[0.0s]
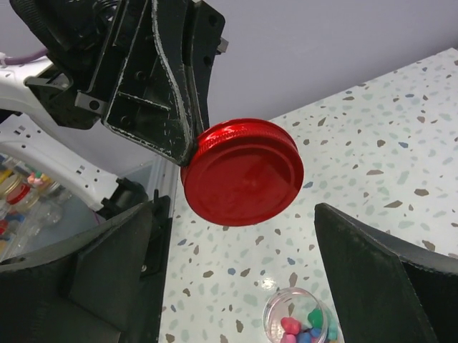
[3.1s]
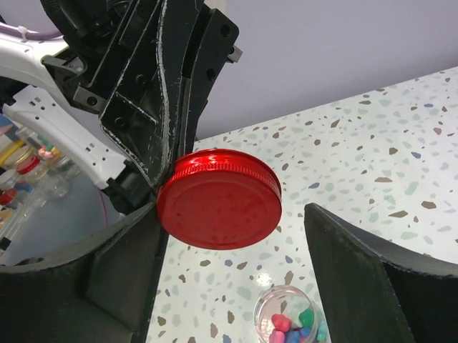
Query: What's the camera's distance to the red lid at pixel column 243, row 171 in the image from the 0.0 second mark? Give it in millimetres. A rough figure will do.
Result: 138 millimetres
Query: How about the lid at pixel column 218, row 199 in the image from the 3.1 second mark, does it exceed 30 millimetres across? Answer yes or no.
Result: yes
